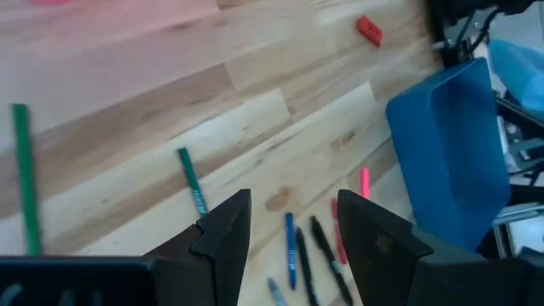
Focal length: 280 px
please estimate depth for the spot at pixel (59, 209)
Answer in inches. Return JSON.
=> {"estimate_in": 8}
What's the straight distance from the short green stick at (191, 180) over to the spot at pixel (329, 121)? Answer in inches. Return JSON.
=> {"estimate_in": 7}
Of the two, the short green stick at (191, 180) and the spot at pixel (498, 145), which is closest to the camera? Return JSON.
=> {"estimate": "short green stick at (191, 180)"}
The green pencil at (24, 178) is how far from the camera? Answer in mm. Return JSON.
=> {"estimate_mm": 187}
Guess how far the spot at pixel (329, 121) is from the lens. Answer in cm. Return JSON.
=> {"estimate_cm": 34}
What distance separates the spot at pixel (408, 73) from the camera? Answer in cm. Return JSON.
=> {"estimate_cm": 43}
